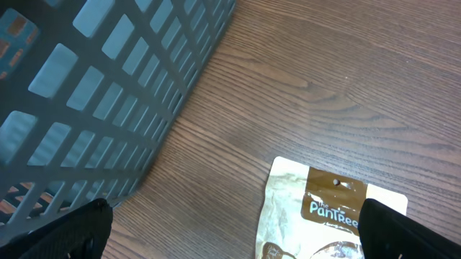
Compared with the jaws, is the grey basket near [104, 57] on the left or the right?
Left.

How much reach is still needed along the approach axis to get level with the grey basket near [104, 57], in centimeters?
Around 7.3 cm.

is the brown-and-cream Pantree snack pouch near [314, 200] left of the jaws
No.

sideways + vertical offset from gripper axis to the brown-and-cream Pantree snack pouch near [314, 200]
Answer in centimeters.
Right: 9.4 cm, then down: 11.4 cm.

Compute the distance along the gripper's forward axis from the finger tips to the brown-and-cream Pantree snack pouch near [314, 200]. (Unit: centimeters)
Around 13.0 cm.

